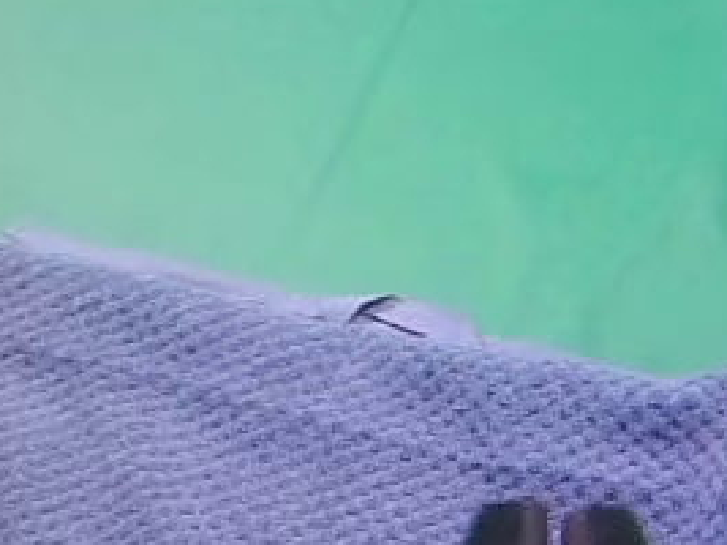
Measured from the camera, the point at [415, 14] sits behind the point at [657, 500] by 21.8cm.
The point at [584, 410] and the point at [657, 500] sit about 4.3cm from each other.
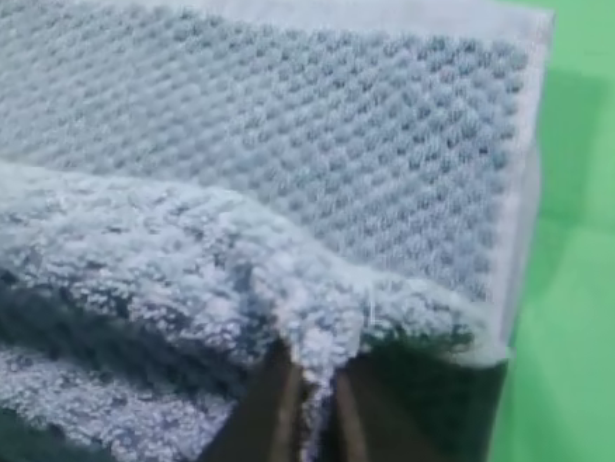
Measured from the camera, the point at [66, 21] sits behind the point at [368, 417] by 19.1cm.
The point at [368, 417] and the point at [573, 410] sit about 17.1cm from each other.
